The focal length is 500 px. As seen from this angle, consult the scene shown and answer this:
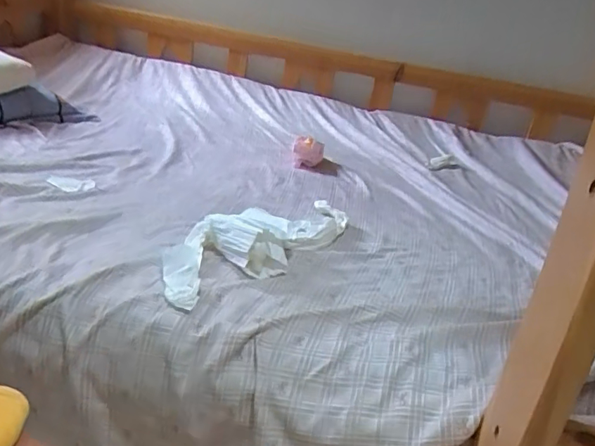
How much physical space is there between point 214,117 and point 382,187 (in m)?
0.646

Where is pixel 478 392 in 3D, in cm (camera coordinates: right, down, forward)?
(20.1, 18.8, 55.5)

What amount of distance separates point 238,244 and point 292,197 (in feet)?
1.301

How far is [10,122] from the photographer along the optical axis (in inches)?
50.01

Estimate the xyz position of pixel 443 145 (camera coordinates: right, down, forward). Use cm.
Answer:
(47.7, -25.4, 163.2)

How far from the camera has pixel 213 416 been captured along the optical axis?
607 mm

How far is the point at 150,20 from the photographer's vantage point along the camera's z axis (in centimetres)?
200.1

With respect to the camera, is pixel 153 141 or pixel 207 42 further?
pixel 207 42

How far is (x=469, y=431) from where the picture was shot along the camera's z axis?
533 millimetres

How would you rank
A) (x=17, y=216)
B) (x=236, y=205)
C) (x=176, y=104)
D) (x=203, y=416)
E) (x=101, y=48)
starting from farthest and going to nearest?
(x=101, y=48) > (x=176, y=104) > (x=236, y=205) > (x=17, y=216) > (x=203, y=416)

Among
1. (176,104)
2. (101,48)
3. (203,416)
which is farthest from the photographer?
(101,48)

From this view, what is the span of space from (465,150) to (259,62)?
32.57 inches

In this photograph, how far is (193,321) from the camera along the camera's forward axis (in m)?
0.636

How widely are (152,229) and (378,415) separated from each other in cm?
50.9

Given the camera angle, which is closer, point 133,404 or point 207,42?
point 133,404

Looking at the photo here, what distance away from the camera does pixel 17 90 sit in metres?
1.311

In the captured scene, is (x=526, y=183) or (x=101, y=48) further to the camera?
(x=101, y=48)

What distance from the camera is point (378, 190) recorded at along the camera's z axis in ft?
4.100

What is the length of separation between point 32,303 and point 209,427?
11.11 inches

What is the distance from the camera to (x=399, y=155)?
148.6cm

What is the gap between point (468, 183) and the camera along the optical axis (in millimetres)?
1370

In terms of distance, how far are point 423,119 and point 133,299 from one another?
4.299 ft

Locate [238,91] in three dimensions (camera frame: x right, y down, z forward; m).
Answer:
(-0.237, -0.533, 2.020)
